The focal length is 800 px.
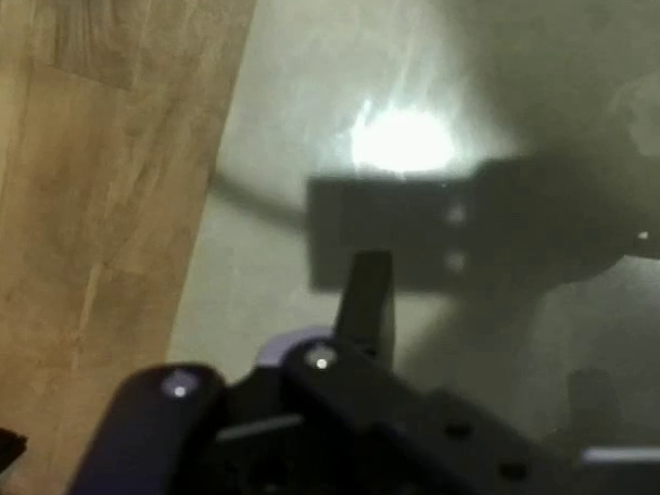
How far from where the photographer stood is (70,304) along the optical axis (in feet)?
4.030

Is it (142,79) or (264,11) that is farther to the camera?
(142,79)

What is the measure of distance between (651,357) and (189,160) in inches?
39.62

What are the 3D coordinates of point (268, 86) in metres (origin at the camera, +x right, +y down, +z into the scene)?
(-0.013, -0.036, 0.181)

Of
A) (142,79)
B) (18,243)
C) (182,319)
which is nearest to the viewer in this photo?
(182,319)

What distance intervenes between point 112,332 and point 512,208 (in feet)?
3.656

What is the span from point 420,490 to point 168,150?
3.570ft

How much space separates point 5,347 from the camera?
1266 mm

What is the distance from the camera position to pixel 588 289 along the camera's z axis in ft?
0.589

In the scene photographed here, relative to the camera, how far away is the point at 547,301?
0.598 ft

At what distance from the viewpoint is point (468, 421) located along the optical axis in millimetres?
93

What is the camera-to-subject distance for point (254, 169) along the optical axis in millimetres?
187

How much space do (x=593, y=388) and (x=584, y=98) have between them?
0.229 feet

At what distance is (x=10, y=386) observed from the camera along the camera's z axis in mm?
1281

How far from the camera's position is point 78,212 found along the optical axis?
118.8cm

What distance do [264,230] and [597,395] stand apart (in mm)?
89

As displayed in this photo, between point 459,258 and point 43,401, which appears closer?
point 459,258

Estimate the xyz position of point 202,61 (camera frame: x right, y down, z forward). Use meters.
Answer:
(-0.167, -0.251, 1.100)

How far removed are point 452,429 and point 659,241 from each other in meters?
0.104

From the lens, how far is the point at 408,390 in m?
0.101

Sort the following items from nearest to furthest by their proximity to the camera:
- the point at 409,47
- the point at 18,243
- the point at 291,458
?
the point at 291,458
the point at 409,47
the point at 18,243

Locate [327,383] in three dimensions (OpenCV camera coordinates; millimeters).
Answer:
(0, 19, 112)

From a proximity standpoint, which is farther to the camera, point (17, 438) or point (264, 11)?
point (17, 438)
